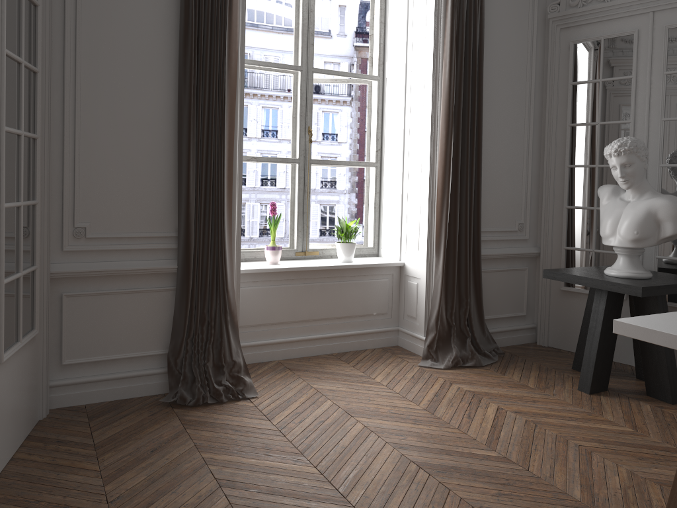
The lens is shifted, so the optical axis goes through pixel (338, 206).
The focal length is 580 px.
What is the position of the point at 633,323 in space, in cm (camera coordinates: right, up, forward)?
(125, -49, 247)

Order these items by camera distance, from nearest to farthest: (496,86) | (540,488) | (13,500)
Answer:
1. (13,500)
2. (540,488)
3. (496,86)

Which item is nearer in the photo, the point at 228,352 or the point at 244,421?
the point at 244,421

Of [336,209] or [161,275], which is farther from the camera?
[336,209]

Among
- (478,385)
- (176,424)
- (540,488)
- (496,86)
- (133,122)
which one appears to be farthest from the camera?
(496,86)

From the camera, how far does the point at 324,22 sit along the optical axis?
7742 millimetres

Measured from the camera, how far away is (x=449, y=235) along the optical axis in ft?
14.5

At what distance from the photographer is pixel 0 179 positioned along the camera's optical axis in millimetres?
2493

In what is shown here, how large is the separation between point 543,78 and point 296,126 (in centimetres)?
214

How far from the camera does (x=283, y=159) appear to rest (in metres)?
4.60

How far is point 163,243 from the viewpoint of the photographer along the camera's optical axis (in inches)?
140

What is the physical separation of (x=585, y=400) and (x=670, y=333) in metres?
1.52

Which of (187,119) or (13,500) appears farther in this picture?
(187,119)

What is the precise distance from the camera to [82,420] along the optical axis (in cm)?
314

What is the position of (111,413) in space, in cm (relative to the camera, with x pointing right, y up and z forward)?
(-126, -115, 325)

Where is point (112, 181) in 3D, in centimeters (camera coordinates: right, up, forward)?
(-132, 15, 341)

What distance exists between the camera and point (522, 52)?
4842 mm

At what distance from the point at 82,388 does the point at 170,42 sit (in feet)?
6.87

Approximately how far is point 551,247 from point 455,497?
9.36 feet

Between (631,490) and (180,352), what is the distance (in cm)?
244

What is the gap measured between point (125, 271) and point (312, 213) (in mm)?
4478

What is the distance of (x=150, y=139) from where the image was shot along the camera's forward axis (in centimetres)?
350

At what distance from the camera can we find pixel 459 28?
439cm
